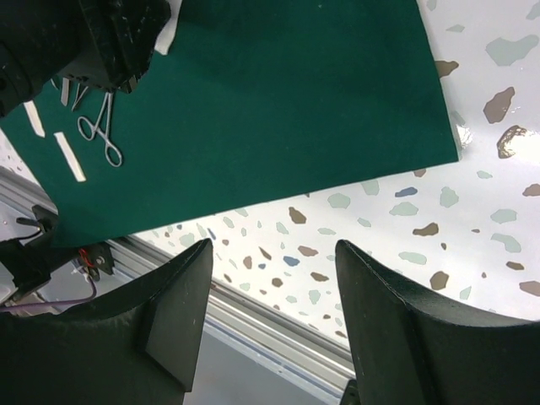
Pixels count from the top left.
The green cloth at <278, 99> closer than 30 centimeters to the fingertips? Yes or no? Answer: Yes.
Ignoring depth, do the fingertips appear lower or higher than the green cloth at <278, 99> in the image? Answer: Lower.
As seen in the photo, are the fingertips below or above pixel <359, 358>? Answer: Above.
